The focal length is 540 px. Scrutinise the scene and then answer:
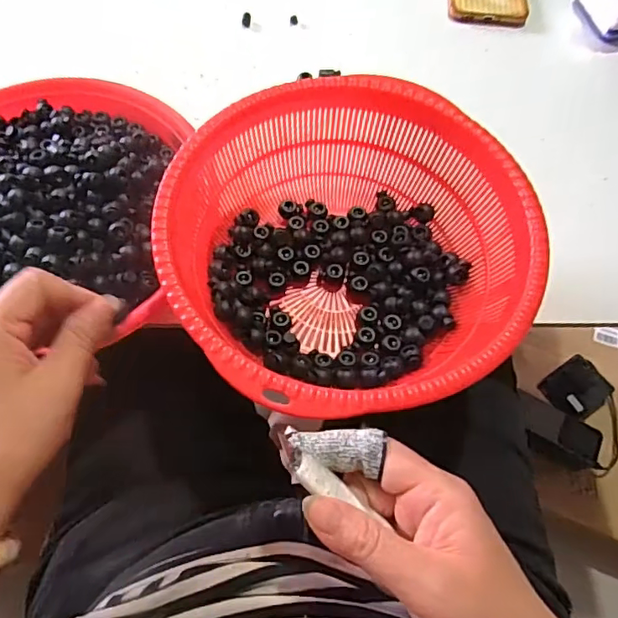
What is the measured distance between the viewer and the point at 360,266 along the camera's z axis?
1.332 ft

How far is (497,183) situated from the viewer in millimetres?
367

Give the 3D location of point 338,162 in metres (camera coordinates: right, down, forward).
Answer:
(0.022, -0.115, 0.428)

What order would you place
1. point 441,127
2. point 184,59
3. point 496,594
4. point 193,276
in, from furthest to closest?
point 184,59 > point 441,127 > point 193,276 > point 496,594

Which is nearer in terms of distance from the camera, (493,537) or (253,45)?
(493,537)

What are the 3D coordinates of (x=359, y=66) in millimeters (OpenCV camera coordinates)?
(46, -226, 511)

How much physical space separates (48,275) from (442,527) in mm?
223

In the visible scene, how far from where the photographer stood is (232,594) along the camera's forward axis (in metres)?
0.273

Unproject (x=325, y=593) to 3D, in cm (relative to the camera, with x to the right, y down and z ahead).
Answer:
(0.8, 14.2, 27.5)

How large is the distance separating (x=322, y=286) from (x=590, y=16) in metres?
0.410

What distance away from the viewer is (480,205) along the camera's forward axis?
1.279 ft

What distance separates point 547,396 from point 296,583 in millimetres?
667

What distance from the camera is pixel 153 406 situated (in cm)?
41.2

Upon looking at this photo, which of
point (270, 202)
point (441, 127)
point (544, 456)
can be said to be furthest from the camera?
point (544, 456)

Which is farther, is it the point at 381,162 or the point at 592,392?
the point at 592,392

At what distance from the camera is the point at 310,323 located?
394 millimetres

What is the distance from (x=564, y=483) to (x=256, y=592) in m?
0.624

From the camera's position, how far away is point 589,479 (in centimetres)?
78.4

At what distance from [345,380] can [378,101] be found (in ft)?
0.633

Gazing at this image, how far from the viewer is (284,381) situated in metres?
0.289

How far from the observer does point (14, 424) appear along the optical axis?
240mm

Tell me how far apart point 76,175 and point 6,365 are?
199 millimetres

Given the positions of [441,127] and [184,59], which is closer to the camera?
[441,127]
